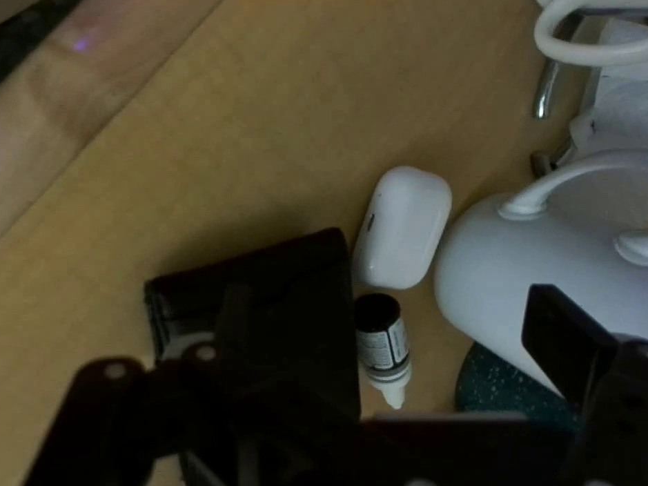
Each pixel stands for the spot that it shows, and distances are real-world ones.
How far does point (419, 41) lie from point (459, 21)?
0.03m

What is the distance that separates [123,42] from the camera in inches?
6.58

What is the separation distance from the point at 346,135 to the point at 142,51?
9.9 centimetres

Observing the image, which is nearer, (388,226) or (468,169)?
(388,226)

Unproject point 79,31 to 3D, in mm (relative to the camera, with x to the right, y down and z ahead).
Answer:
(-79, -69, 160)

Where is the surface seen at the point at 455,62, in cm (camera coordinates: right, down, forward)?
(6.6, -9.2, 26.3)

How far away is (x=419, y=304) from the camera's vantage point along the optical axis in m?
0.32

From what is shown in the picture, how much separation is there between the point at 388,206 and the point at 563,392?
0.423 feet

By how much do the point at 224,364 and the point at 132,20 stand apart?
0.407 ft

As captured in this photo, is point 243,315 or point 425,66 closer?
point 243,315

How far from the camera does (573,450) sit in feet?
0.26

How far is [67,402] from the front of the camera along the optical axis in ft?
0.31

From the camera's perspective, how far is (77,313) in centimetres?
18.3

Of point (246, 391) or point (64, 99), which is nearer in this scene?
point (246, 391)

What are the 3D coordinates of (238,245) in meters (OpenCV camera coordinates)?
(-0.038, 0.001, 0.220)

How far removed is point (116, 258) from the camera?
18.7 centimetres

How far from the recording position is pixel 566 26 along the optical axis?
27.8 centimetres

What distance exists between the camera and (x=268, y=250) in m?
0.21

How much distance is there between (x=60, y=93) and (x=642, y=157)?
9.01 inches

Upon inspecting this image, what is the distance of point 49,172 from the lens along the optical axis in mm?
164

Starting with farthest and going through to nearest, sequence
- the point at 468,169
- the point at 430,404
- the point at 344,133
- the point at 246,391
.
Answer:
the point at 430,404 > the point at 468,169 > the point at 344,133 > the point at 246,391

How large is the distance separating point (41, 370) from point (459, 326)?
229 mm

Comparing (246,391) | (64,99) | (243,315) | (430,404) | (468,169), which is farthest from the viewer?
(430,404)
